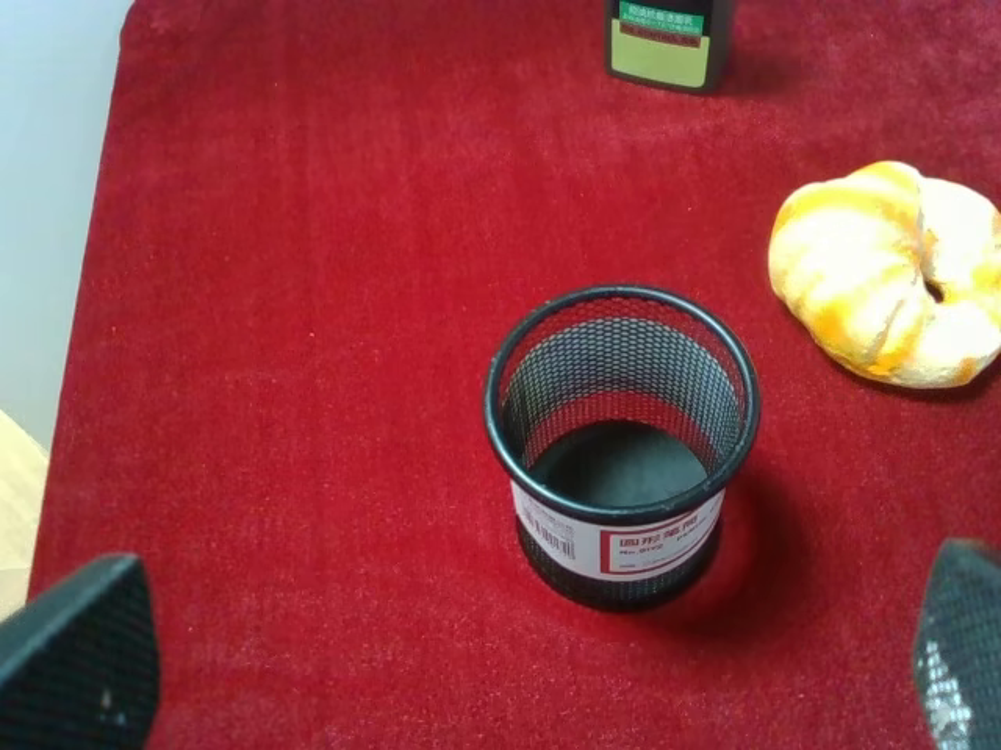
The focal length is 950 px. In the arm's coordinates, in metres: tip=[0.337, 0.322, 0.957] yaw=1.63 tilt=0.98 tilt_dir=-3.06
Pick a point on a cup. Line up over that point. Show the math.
Cup: at (621, 453)
Where the gripper would land: below the image
Offset right in the image ≈ 0.037 m
Offset up in the image ≈ 0.147 m
Image right, in the arm's axes = (cos(yaw), sin(yaw)) = (cos(1.63), sin(1.63)) = (-0.059, 0.998)
Image up, in the arm's axes = (-sin(yaw), cos(yaw)) = (-0.998, -0.059)
Move = offset right × image right + offset up × image up = 0.037 × (-0.059, 0.998) + 0.147 × (-0.998, -0.059) = (-0.149, 0.028) m
New position = tip + move = (0.337, 0.322) + (-0.149, 0.028) = (0.188, 0.350) m
Length of the move = √((-0.149)² + 0.028²) = 0.152 m
Lined up to begin with (within 0.02 m)? 0.152 ≥ 0.02, so no
